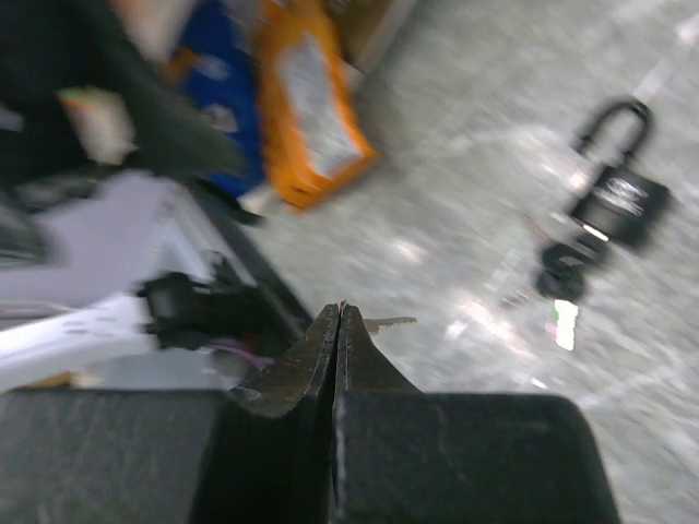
- depth of point (121, 271): 0.809 m.
- point (174, 253) vs point (45, 192) closest: Point (45, 192).
- depth to point (567, 447): 0.031 m.
- camera depth of point (28, 205): 0.196 m.
- sensor-to-point (383, 189) distance: 0.479 m.
- distance camera to point (534, 386): 0.367 m.
